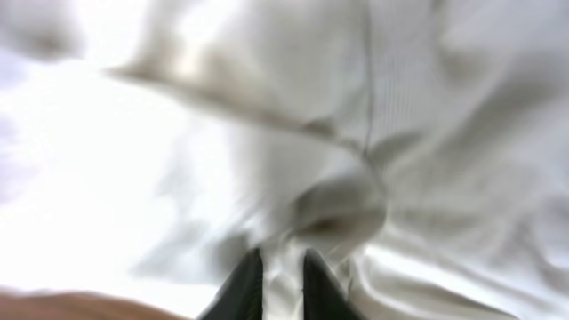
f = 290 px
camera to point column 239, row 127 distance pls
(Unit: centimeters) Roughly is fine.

9

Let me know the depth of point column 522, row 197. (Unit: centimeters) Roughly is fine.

10

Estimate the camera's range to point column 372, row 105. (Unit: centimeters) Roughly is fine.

9

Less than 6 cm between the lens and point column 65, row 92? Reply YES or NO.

NO

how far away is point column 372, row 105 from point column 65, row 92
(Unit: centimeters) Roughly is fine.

9

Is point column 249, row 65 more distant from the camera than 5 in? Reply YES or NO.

NO

